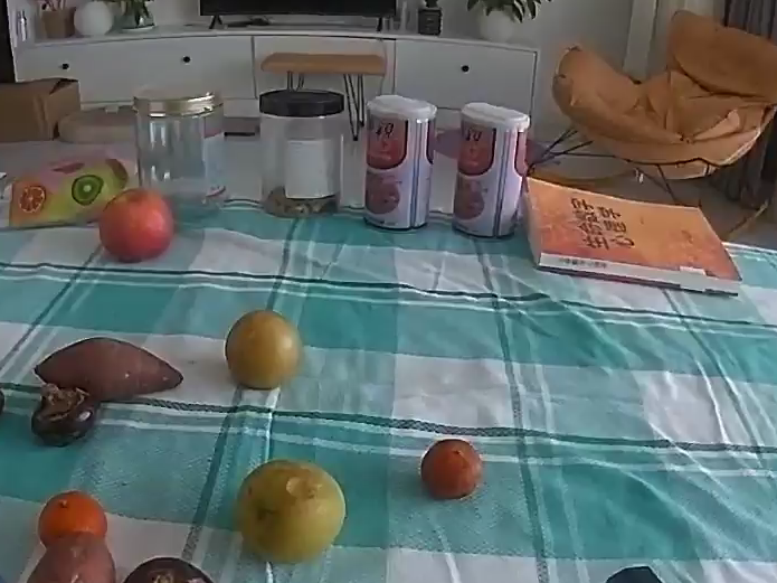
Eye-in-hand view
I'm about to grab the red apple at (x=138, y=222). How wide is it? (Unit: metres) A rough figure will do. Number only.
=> 0.07
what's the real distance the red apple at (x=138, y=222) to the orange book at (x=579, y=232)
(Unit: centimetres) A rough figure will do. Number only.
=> 40
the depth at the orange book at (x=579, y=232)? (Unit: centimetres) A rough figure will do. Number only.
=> 60
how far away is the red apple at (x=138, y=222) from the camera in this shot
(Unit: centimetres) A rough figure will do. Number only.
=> 57
